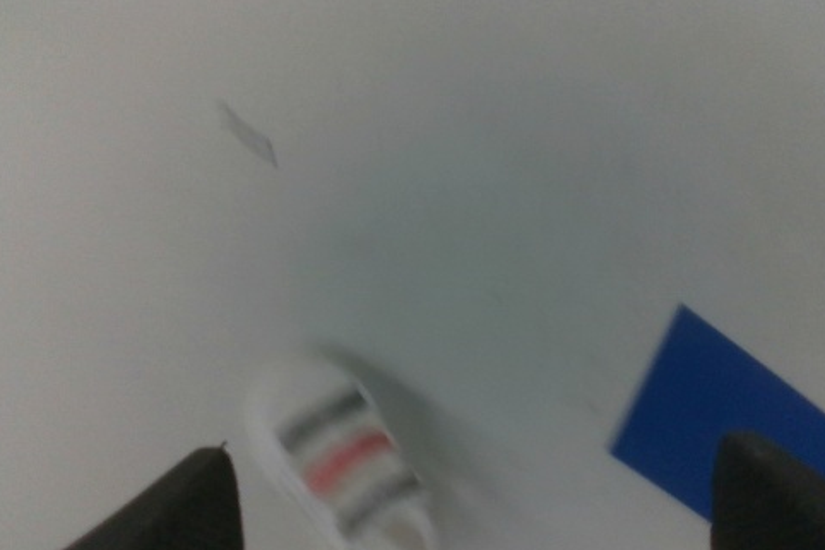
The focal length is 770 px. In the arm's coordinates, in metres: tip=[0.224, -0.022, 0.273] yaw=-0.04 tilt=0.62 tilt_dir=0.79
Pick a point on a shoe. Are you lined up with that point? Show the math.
Shoe: pixel (341, 466)
Where the gripper would land if it went straight down: (229, 412)
Offset right in the image ≈ 0.040 m
Offset up in the image ≈ -0.023 m
Image right, in the arm's axes = (cos(yaw), sin(yaw)) = (cos(-0.04), sin(-0.04)) = (0.999, -0.040)
Image up, in the arm's axes = (-sin(yaw), cos(yaw)) = (0.040, 0.999)
Move = offset right * image right + offset up * image up = 0.040 * (0.999, -0.040) + (-0.023) * (0.040, 0.999) = (0.039, -0.025) m
New position = tip + move = (0.224, -0.022) + (0.039, -0.025) = (0.263, -0.047) m
Distance to move = sqrt(0.039^2 + (-0.025)^2) = 0.046 m
Lined up (within 0.02 m)? 0.046 >= 0.02, so no
